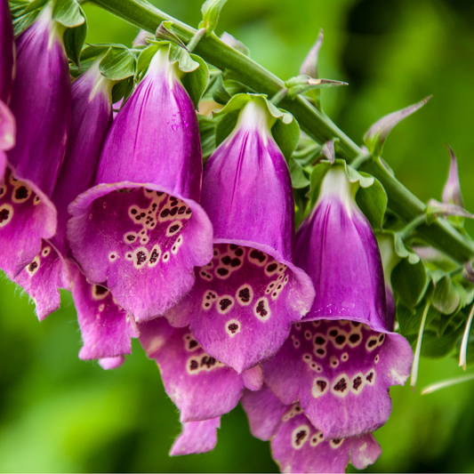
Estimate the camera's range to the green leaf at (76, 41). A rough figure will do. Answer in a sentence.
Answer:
Its depth is about 15 cm.
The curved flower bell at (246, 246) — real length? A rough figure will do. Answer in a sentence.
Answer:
It's about 5 cm long.
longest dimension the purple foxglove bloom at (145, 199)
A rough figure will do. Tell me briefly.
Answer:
5 cm, roughly.
